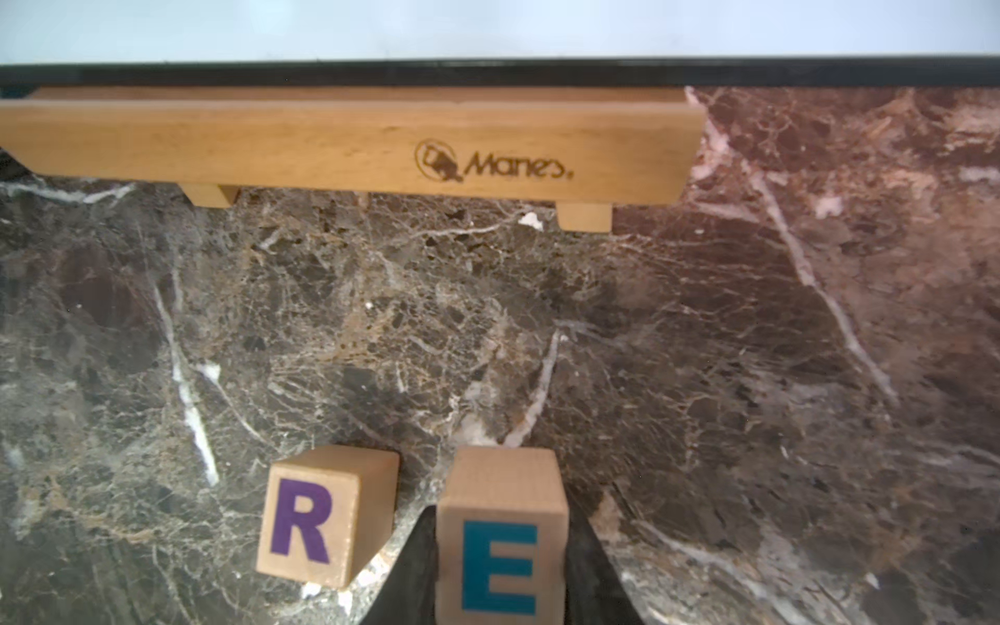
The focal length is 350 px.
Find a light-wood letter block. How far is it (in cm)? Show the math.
Location: (501, 506)
Endpoints: (436, 535), (567, 537)
Size in pixels = √((567 − 436)² + (537 − 535)²) = 131 px
True size ≈ 2.9 cm
Distance from the camera = focal length × true size / size in pixels = 350 × 2.9 / 131 = 7.7 cm
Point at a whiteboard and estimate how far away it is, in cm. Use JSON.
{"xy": [234, 35], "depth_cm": 8.8}
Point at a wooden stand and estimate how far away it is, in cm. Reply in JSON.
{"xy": [591, 146], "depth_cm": 7.5}
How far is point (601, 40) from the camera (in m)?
0.077
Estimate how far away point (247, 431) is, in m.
0.139
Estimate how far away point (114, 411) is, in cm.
14.8
